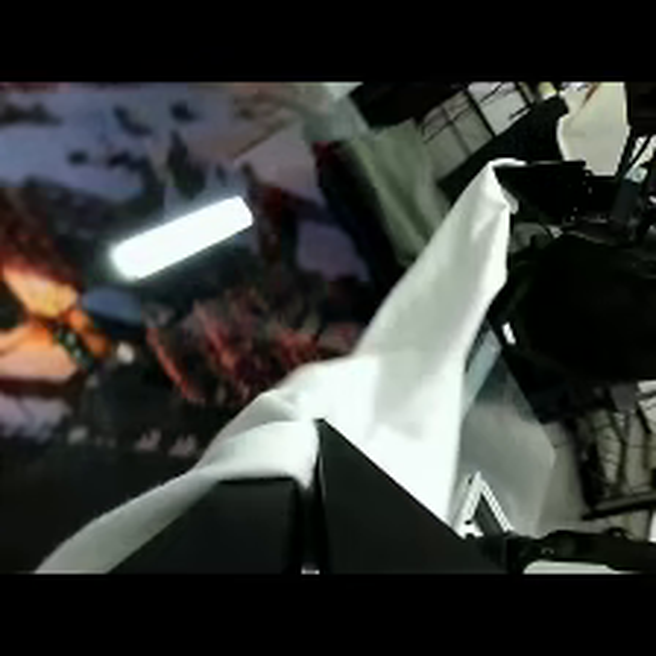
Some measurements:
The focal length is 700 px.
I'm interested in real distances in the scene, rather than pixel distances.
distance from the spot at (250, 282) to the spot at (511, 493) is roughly 23.3 in
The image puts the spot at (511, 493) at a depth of 43.0 in.
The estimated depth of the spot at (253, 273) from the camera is 29.8 in.
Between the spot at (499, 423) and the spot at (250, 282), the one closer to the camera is the spot at (250, 282).
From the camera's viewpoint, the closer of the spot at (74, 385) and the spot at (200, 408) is the spot at (74, 385).
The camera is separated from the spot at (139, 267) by 24.6 in.
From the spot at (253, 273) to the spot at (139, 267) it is 6.4 in.
